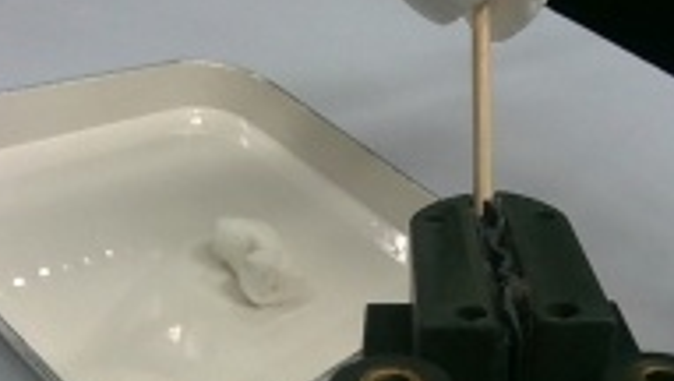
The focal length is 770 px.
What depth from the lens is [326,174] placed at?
302mm

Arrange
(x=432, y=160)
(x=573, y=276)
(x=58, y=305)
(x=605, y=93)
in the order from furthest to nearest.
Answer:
(x=605, y=93)
(x=432, y=160)
(x=58, y=305)
(x=573, y=276)

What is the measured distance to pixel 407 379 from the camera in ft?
0.243

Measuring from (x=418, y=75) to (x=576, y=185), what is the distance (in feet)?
0.349

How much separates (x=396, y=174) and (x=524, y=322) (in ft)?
0.678

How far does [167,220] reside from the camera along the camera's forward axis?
0.261 meters

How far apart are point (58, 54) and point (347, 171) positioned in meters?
0.135

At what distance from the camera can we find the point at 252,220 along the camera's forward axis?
270mm

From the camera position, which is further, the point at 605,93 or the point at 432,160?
the point at 605,93

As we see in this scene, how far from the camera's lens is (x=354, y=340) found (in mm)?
235

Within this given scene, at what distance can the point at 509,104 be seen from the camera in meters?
0.415

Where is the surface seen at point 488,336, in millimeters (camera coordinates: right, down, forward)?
(16, 15, 78)

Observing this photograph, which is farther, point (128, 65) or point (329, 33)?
point (329, 33)

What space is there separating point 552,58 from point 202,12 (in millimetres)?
224

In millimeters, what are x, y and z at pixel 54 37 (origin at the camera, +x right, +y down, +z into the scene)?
(-120, -65, 346)

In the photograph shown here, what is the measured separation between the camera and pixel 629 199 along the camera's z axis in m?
0.363

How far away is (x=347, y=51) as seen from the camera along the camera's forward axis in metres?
0.414

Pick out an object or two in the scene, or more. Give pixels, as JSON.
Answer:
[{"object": "thin wooden skewer", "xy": [478, 121]}]
